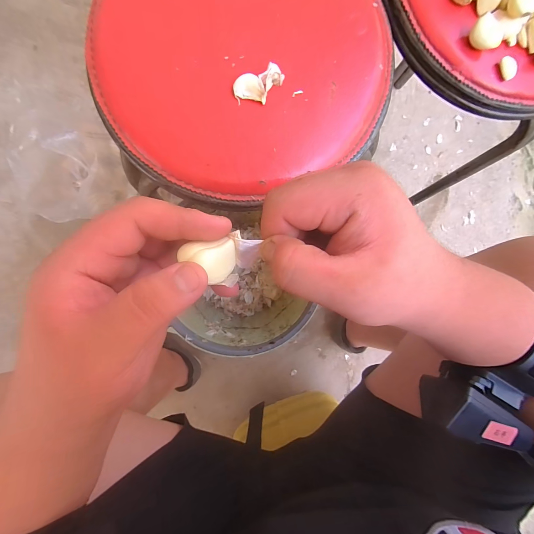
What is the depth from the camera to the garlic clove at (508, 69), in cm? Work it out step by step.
Edges: (507, 55), (507, 80)
Real span across the view ≈ 2.5 cm
Span in pixels = 80 - 55 = 25 px
Focal length ≈ 270 px
Depth = focal length · real span / span in pixels = 270 · 2.5 / 25 = 27.0 cm
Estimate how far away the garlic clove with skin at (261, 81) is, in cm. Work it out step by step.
Edges: (234, 97), (284, 75)
Real span across the view ≈ 4.9 cm
Span in pixels = √((284 - 234)² + (97 - 75)²) = 55 px
Depth = focal length · real span / span in pixels = 270 · 4.9 / 55 = 24.1 cm
